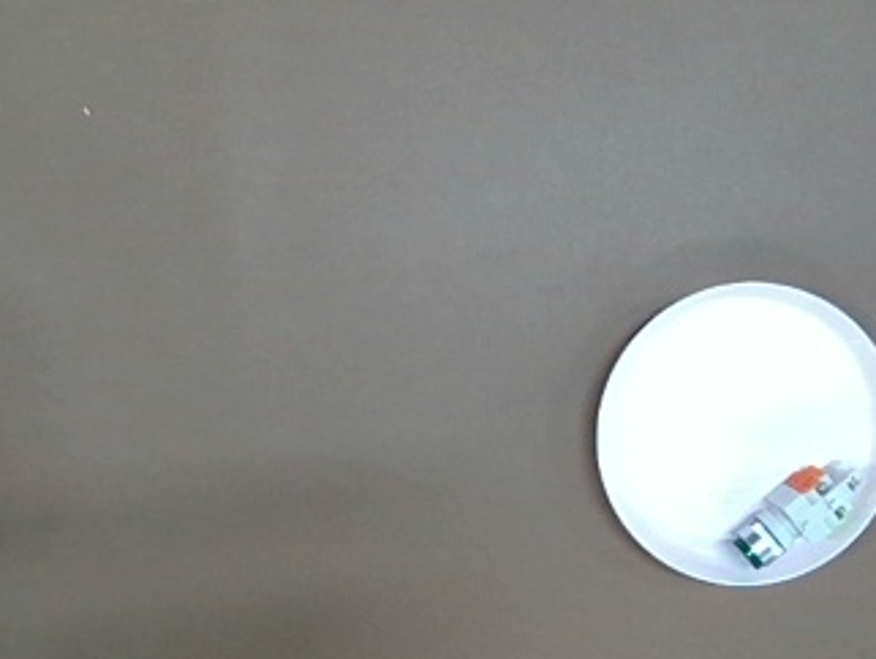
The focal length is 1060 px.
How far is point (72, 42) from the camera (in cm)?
63.0
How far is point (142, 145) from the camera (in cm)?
63.6
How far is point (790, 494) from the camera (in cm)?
63.9
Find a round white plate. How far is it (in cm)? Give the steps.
Position in the image: (754, 382)
Endpoints: (748, 284), (748, 584)
Size in pixels = 584 - 284 = 300 px
Physical size ≈ 18.3 cm
Distance = focal length · physical size / size in pixels = 1060 · 18.3 / 300 = 64.7 cm
